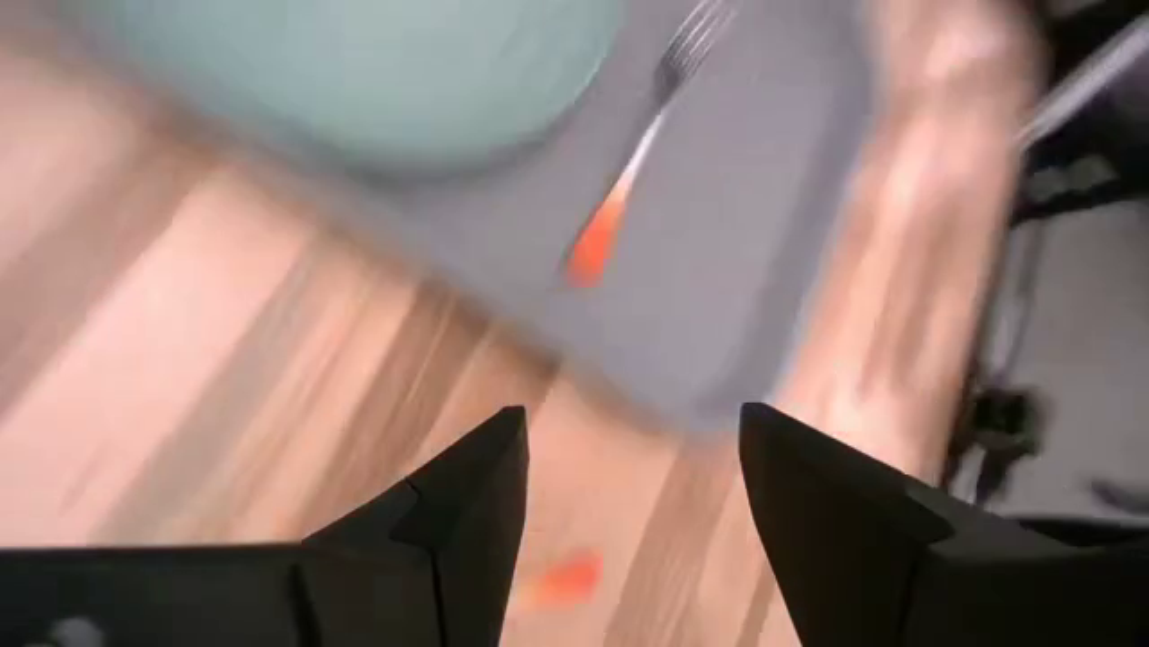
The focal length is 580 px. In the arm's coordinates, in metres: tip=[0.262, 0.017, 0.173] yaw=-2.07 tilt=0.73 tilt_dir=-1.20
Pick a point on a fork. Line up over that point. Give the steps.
Fork: at (701, 29)
Going straight down, the gripper lands at: (406, 434)
Error right in the image ≈ 0.173 m
Error up in the image ≈ 0.263 m
Image right, in the arm's axes = (cos(yaw), sin(yaw)) = (cos(-2.07), sin(-2.07)) = (-0.479, -0.878)
Image up, in the arm's axes = (-sin(yaw), cos(yaw)) = (0.878, -0.479)
Move = error right × image right + error up × image up = 0.173 × (-0.479, -0.878) + 0.263 × (0.878, -0.479) = (0.148, -0.278) m
Target = tip + move = (0.262, 0.017) + (0.148, -0.278) = (0.410, -0.261) m
Distance to move = √(0.148² + (-0.278)²) = 0.315 m
Already lined up (within 0.02 m)? 0.315 ≥ 0.02, so no
